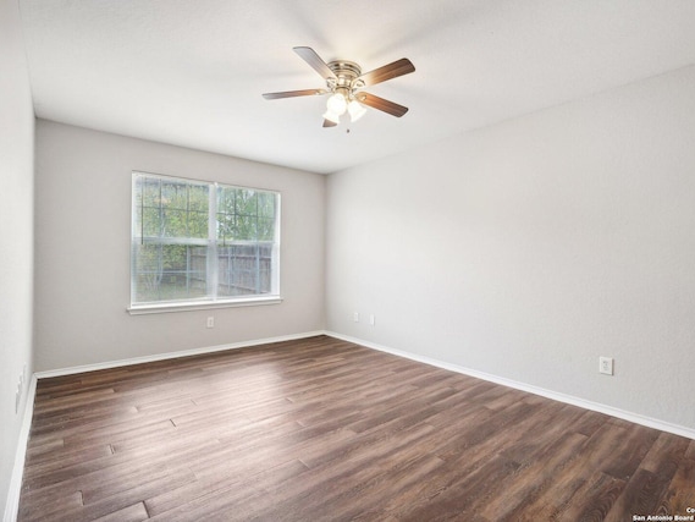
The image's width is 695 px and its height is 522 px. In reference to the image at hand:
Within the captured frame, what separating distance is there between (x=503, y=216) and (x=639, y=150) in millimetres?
1078

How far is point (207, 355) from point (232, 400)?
58.0 inches

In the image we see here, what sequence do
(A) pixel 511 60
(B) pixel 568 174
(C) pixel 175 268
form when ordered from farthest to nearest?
(C) pixel 175 268 > (B) pixel 568 174 > (A) pixel 511 60

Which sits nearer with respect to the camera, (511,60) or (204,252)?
(511,60)

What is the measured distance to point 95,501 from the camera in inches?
67.1

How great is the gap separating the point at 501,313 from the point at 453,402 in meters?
0.98

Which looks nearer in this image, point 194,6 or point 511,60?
point 194,6

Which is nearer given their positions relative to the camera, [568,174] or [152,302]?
[568,174]

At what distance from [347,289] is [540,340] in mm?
2616

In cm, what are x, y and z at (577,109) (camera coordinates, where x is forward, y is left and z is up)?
(288, -184, 121)

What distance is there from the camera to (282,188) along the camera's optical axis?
5029mm

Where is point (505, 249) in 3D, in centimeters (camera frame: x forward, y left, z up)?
(335, -147, 10)

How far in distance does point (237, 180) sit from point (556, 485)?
4316mm

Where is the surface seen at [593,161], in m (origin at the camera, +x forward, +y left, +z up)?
(2.80, -1.91, 0.77)

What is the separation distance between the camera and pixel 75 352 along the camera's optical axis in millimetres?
3545

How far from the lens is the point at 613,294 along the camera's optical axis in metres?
2.71

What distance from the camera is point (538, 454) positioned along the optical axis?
2161 millimetres

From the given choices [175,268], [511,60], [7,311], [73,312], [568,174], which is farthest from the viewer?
[175,268]

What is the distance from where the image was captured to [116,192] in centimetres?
378

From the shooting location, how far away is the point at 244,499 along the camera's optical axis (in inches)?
68.5

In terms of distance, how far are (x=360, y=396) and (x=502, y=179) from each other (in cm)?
237

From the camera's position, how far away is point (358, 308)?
4.93m

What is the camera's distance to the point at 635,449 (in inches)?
87.3
